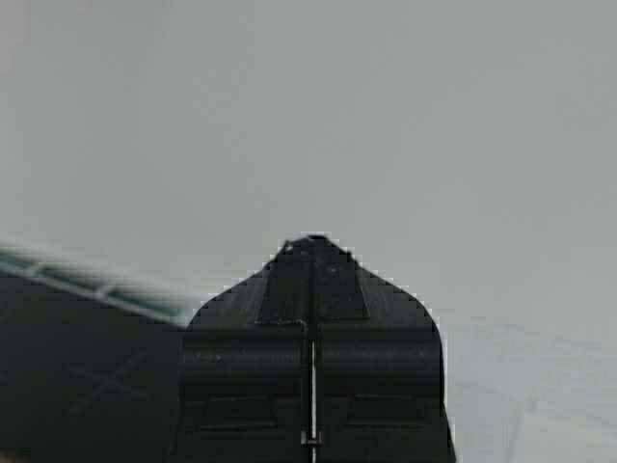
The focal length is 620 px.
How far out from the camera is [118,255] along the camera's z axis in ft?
3.086

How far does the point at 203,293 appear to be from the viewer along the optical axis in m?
0.881

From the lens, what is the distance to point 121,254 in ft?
3.068

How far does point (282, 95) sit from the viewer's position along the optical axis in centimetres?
68.8

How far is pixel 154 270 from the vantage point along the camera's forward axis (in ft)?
3.006
